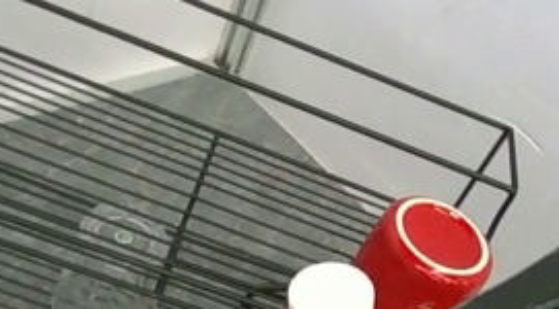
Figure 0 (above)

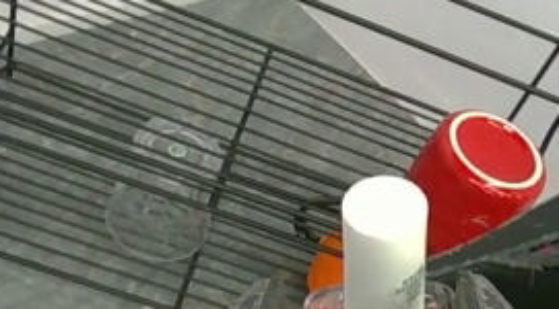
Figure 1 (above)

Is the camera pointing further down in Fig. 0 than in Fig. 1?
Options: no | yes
no

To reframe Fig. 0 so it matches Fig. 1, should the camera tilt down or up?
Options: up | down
down

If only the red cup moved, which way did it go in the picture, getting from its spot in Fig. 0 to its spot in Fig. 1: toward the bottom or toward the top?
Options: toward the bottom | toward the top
toward the top

